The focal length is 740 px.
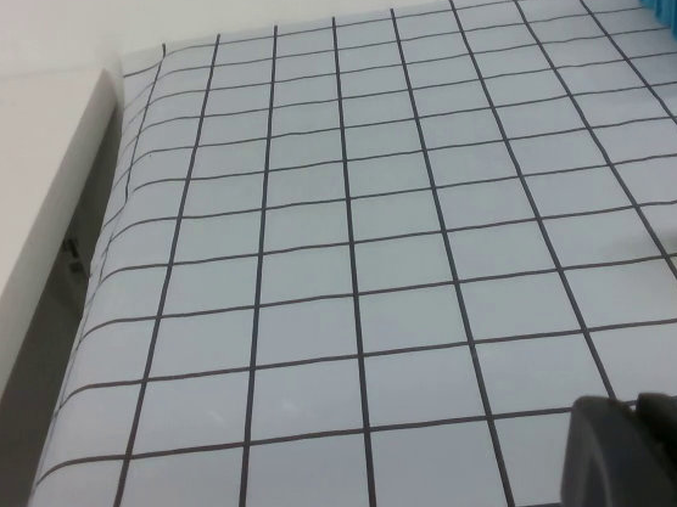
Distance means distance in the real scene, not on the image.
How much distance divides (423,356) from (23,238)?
0.257m

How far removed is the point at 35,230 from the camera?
45.0 centimetres

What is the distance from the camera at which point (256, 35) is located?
609 mm

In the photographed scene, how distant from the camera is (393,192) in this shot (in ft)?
1.342

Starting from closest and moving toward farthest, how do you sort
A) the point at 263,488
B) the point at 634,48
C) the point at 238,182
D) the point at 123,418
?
the point at 263,488 < the point at 123,418 < the point at 238,182 < the point at 634,48

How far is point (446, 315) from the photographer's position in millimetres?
328

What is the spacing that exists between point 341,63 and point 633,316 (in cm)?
31.2

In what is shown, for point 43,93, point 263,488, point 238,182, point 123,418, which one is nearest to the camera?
point 263,488

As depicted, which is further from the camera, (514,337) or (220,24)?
(220,24)

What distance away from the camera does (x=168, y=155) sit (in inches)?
18.59

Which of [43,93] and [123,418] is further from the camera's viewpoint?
[43,93]

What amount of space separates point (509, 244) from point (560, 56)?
214mm

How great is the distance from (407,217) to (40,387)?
0.861ft

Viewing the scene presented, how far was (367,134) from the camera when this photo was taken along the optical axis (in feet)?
1.522

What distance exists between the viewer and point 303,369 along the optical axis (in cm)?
31.4

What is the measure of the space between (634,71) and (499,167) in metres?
0.141

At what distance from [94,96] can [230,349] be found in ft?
1.110

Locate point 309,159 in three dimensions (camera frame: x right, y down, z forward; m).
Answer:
(-0.017, -0.057, 0.447)

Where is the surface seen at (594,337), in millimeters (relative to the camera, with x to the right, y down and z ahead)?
(107, 35, 309)

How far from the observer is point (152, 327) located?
1.138 feet

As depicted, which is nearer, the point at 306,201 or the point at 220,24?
the point at 306,201

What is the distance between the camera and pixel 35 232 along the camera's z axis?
44.9cm

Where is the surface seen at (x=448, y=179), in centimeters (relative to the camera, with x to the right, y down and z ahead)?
(6.2, -4.2, 41.3)
